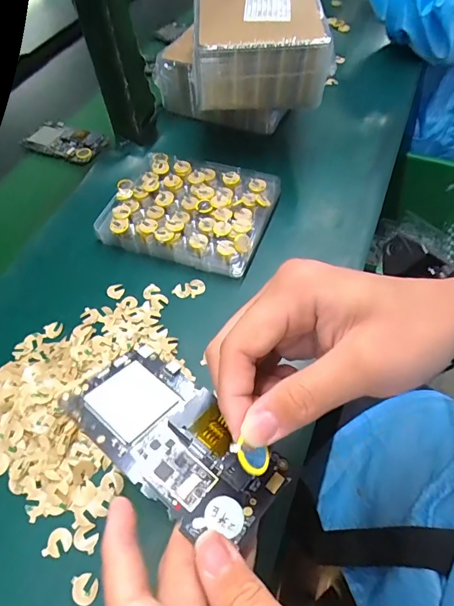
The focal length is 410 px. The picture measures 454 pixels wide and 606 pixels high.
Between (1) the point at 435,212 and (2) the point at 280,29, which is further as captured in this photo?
(1) the point at 435,212

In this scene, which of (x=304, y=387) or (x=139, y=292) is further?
(x=139, y=292)

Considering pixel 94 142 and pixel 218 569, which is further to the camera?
pixel 94 142

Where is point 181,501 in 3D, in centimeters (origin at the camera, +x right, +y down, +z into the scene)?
(-2.3, 10.0, 20.4)

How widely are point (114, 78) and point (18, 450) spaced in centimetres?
41.1

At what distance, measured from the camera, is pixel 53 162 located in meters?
0.57

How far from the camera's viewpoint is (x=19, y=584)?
0.28 m

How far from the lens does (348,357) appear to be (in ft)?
0.59

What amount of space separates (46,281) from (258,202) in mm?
242

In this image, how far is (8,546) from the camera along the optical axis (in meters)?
0.29

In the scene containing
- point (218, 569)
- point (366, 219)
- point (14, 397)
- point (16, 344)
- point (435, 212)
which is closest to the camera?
point (218, 569)

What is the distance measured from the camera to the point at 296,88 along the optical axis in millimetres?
446

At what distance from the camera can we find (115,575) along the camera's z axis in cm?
16.6

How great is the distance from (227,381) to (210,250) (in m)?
0.24

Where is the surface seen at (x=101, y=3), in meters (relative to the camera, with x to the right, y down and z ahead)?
(-0.126, -0.301, 0.407)

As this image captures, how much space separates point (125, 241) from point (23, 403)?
7.41 inches

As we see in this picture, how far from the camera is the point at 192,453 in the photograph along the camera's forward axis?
0.22m

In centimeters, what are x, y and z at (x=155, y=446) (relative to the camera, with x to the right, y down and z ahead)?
(-3.9, 7.9, 22.3)

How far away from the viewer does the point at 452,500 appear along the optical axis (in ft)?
1.22

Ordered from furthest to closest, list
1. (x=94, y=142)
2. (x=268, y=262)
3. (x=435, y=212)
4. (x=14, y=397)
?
1. (x=435, y=212)
2. (x=94, y=142)
3. (x=268, y=262)
4. (x=14, y=397)

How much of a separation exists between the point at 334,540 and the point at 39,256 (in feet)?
1.45

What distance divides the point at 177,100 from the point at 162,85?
0.03 meters

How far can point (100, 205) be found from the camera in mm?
481
